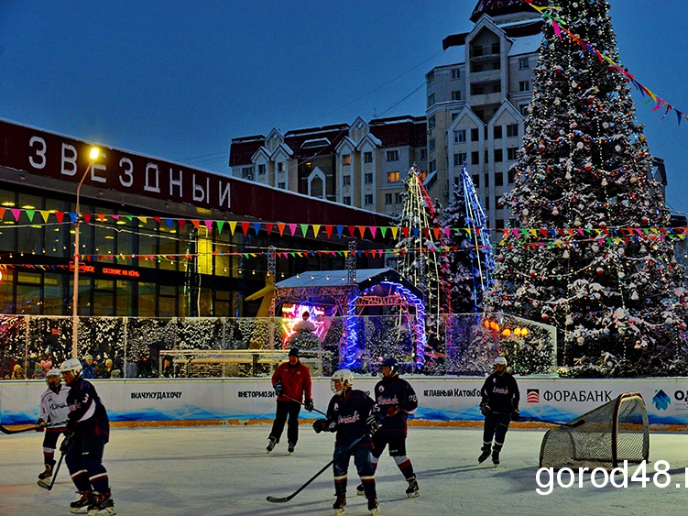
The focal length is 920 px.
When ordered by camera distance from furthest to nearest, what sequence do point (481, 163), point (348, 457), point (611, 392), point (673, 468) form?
point (481, 163), point (611, 392), point (673, 468), point (348, 457)

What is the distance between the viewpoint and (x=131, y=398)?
23.5m

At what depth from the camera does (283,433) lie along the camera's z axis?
816 inches

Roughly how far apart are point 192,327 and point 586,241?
1117 centimetres

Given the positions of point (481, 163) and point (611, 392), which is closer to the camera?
point (611, 392)

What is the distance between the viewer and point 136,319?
24464mm

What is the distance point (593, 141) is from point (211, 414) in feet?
42.6

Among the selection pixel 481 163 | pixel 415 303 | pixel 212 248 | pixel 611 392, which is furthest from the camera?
pixel 481 163

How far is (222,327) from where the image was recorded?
81.8ft

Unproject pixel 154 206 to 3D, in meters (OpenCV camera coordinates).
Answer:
(-8.33, -2.25, 40.41)

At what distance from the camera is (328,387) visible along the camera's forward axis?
78.2 ft

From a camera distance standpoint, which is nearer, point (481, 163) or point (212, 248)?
point (212, 248)

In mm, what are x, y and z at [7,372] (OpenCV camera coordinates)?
(-8149, 2776, 22312)

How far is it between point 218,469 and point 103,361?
10.3m

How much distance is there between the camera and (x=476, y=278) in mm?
56097

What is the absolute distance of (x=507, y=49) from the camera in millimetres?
76650

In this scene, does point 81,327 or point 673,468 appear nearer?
point 673,468

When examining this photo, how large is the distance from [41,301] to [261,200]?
12.3 metres

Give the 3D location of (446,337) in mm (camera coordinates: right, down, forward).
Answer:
(2700, 2098, 24137)

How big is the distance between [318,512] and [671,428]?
13.3 meters

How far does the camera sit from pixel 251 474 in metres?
13.7

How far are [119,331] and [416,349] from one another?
786 centimetres

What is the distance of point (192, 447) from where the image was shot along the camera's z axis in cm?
1788
